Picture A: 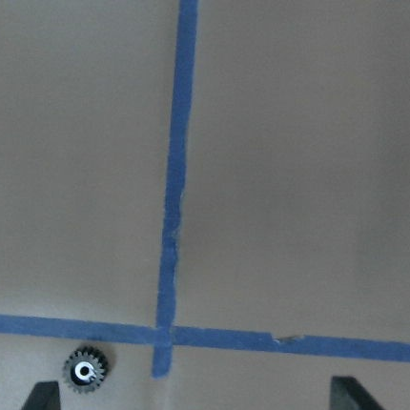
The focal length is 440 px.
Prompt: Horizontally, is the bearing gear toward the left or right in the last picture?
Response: Left.

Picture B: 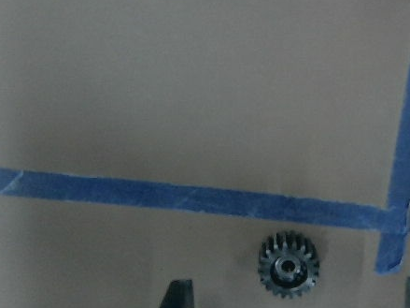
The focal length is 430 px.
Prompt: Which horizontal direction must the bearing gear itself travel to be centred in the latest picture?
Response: Left.

